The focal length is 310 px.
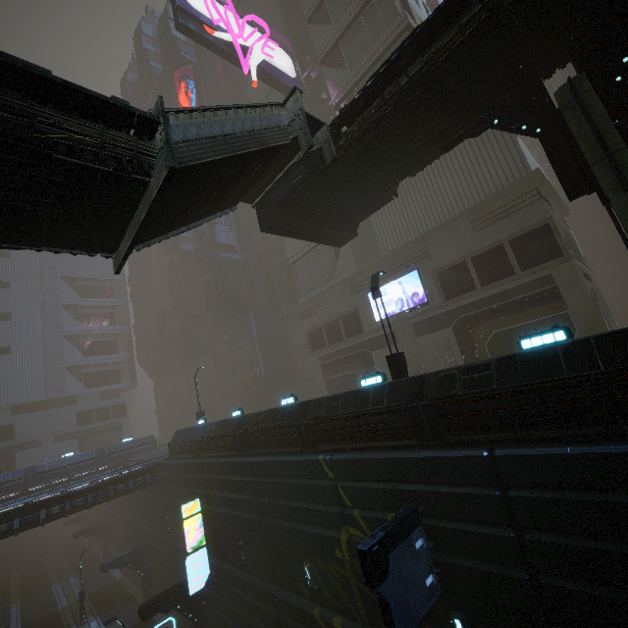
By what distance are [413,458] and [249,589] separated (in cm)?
1363

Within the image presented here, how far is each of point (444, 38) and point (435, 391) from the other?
10784 mm

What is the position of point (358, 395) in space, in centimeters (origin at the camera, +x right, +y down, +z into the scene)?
(175, 322, 1233)

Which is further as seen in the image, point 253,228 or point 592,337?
point 253,228

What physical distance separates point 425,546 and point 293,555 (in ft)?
26.1

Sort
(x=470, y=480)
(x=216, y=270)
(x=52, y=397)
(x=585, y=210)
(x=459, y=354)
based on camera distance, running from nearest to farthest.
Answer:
(x=470, y=480) → (x=459, y=354) → (x=216, y=270) → (x=585, y=210) → (x=52, y=397)

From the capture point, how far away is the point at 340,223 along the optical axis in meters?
17.7

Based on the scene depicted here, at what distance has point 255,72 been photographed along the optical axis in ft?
99.6

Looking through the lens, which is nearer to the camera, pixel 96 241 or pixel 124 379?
pixel 96 241

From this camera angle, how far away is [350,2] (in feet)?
102

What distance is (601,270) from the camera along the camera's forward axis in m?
47.2

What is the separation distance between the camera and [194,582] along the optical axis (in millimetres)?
18344

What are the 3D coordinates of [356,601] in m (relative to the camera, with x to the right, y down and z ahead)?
(1.57, 10.53, 11.52)

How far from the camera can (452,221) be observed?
23.5 meters

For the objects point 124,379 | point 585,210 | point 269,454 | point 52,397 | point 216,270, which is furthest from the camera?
point 124,379

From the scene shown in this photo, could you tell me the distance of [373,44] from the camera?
29.3 metres

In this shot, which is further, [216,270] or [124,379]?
[124,379]

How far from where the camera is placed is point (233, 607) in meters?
17.8

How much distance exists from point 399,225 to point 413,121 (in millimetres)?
15433

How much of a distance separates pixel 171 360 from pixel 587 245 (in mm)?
71314

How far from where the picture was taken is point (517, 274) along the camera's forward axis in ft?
67.3

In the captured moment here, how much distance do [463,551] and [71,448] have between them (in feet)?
219

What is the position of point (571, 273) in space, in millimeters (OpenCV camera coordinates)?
(15253, -2411, 18594)
